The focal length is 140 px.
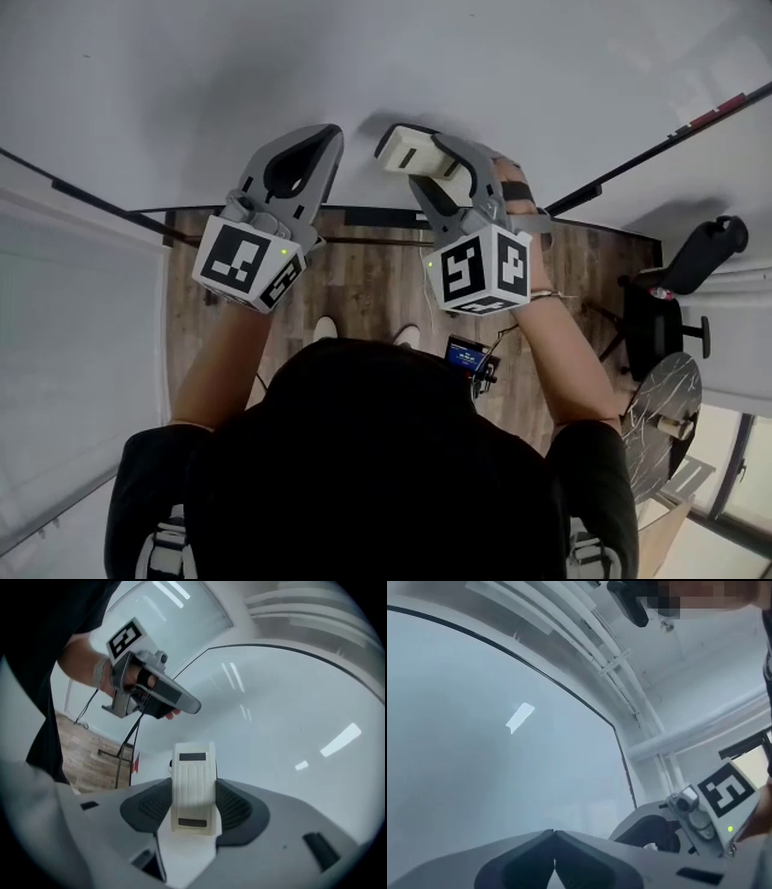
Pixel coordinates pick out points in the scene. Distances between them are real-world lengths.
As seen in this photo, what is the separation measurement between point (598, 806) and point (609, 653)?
1.72 m

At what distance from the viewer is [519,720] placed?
0.23 metres

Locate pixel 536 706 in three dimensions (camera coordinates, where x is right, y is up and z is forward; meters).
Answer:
(-0.089, 0.063, 0.290)

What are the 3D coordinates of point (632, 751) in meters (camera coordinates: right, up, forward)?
(0.752, -0.216, 1.929)

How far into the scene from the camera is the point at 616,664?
158.6 cm

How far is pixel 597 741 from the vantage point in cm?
44.6

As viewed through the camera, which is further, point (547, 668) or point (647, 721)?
point (647, 721)

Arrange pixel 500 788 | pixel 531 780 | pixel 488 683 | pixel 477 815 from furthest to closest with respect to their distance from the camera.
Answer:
pixel 488 683, pixel 531 780, pixel 500 788, pixel 477 815

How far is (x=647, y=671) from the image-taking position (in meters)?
2.47

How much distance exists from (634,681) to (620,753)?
1605 mm

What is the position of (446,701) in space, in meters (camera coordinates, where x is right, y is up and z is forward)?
(-0.175, 0.056, 0.138)

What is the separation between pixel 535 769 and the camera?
0.20 metres

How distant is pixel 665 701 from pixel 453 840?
2.62 metres

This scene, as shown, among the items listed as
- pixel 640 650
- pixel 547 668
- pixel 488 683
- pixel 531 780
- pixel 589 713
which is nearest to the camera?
pixel 531 780

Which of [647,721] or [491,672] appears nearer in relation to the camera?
[491,672]

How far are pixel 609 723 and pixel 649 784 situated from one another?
172.8cm

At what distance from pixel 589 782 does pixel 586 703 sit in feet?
1.10

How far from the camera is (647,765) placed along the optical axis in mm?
2050

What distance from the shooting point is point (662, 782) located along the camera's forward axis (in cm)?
172.8

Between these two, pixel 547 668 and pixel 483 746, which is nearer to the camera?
pixel 483 746

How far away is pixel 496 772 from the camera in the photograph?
151 millimetres

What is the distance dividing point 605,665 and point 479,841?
1778 mm

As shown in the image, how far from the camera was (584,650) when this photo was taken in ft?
4.53
